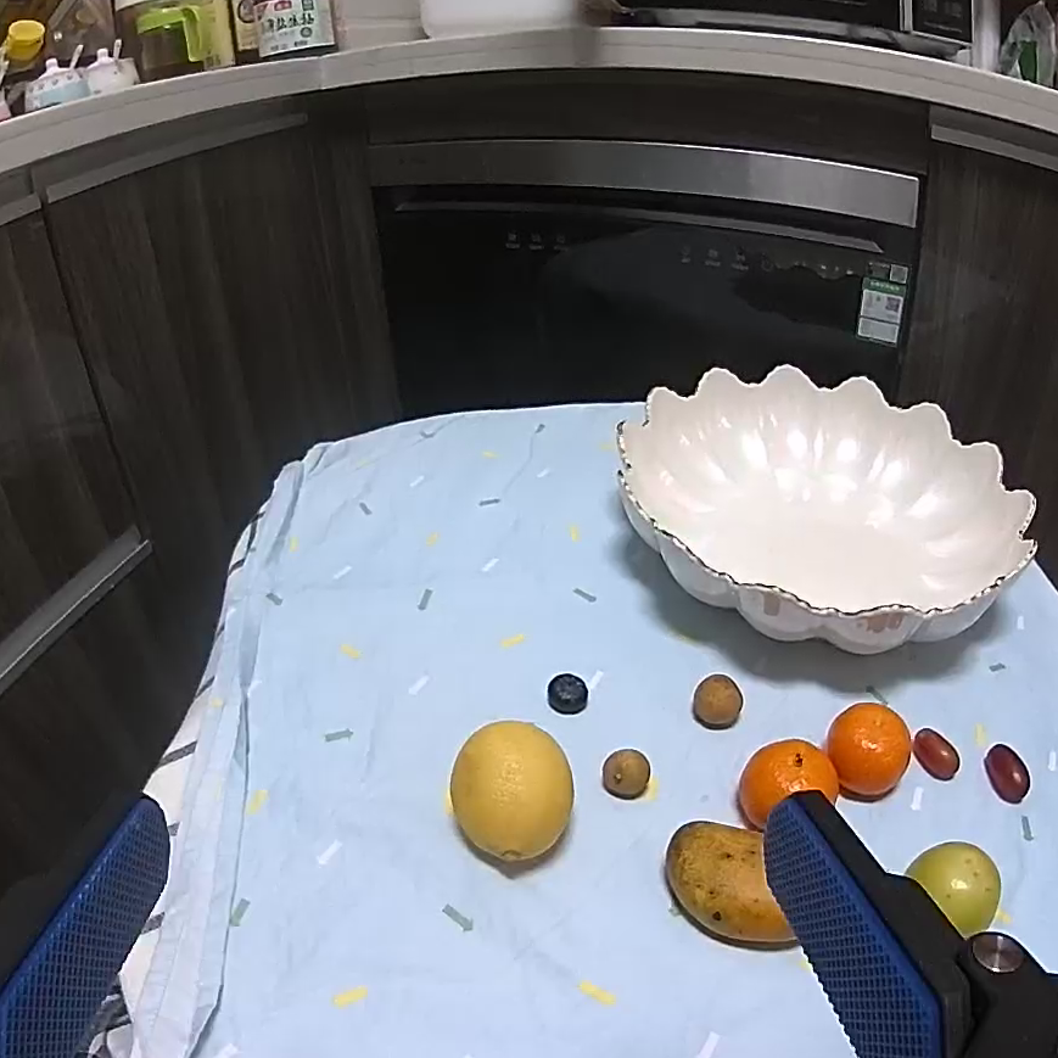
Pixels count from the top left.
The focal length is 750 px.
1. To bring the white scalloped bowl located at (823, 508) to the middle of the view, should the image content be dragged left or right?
Left
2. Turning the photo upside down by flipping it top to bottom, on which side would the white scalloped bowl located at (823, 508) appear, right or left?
Right
